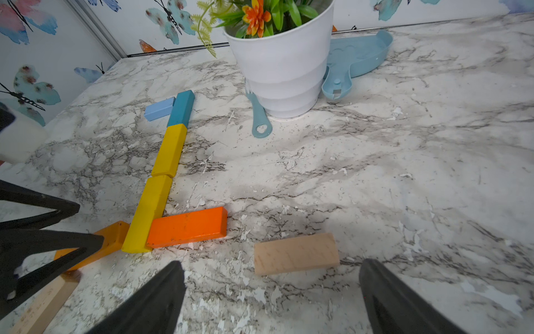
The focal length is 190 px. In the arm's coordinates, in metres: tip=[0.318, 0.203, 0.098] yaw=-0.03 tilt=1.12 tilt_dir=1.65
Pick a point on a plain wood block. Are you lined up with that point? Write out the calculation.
Plain wood block: at (308, 252)
Going straight down, the gripper lands at: (291, 292)
Gap right in the picture ~ 0.020 m
Gap up in the picture ~ 0.027 m
Picture right, in the arm's axes = (cos(yaw), sin(yaw)) = (cos(-0.03), sin(-0.03)) = (1.000, -0.030)
Picture up, in the arm's axes = (-sin(yaw), cos(yaw)) = (0.030, 1.000)
Move = gap right * picture right + gap up * picture up = 0.020 * (1.000, -0.030) + 0.027 * (0.030, 1.000) = (0.021, 0.026) m
Goal = tip + move = (0.318, 0.203) + (0.021, 0.026) = (0.339, 0.229) m
Length of the move = sqrt(0.021**2 + 0.026**2) = 0.033 m
Lined up (within 0.02 m)? 0.033 >= 0.02, so no
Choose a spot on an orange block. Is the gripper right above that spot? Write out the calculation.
Orange block: at (201, 225)
Going straight down, the gripper lands at: (291, 292)
Gap right in the picture ~ -0.093 m
Gap up in the picture ~ 0.056 m
Picture right, in the arm's axes = (cos(yaw), sin(yaw)) = (cos(-0.03), sin(-0.03)) = (1.000, -0.030)
Picture up, in the arm's axes = (-sin(yaw), cos(yaw)) = (0.030, 1.000)
Move = gap right * picture right + gap up * picture up = -0.093 * (1.000, -0.030) + 0.056 * (0.030, 1.000) = (-0.091, 0.059) m
Goal = tip + move = (0.318, 0.203) + (-0.091, 0.059) = (0.227, 0.262) m
Length of the move = sqrt((-0.091)**2 + 0.059**2) = 0.108 m
Lined up (within 0.02 m)? 0.108 >= 0.02, so no
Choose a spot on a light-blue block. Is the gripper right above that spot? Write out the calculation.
Light-blue block: at (160, 109)
Going straight down, the gripper lands at: (291, 292)
Gap right in the picture ~ -0.226 m
Gap up in the picture ~ 0.271 m
Picture right, in the arm's axes = (cos(yaw), sin(yaw)) = (cos(-0.03), sin(-0.03)) = (1.000, -0.030)
Picture up, in the arm's axes = (-sin(yaw), cos(yaw)) = (0.030, 1.000)
Move = gap right * picture right + gap up * picture up = -0.226 * (1.000, -0.030) + 0.271 * (0.030, 1.000) = (-0.218, 0.278) m
Goal = tip + move = (0.318, 0.203) + (-0.218, 0.278) = (0.100, 0.481) m
Length of the move = sqrt((-0.218)**2 + 0.278**2) = 0.353 m
Lined up (within 0.02 m)? 0.353 >= 0.02, so no
